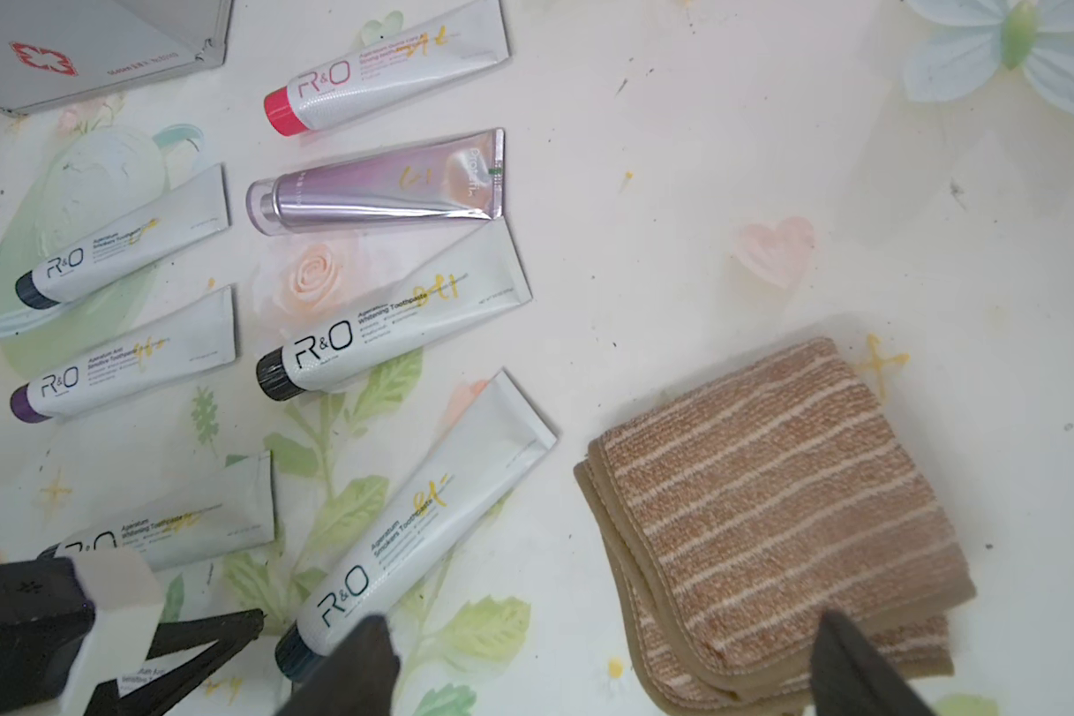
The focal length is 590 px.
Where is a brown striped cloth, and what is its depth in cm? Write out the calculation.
Position in the image: (766, 508)
Edge pixels: (626, 627), (929, 484)
Apparent span = sqrt((929 - 626)^2 + (627 - 484)^2) = 335 px
Physical span ≈ 13.7 cm
Depth = focal length * physical span / apparent span = 590 * 13.7 / 335 = 24.1 cm
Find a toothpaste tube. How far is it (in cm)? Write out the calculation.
Position in the image: (454, 45)
Edge pixels: (270, 123), (503, 24)
Apparent span = sqrt((503 - 270)^2 + (123 - 24)^2) = 253 px
Physical span ≈ 16.9 cm
Depth = focal length * physical span / apparent span = 590 * 16.9 / 253 = 39.4 cm
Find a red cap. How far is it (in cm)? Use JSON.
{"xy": [277, 108], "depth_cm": 39.1}
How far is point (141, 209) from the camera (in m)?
0.430
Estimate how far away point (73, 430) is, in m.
0.413
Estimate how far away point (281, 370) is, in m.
0.338
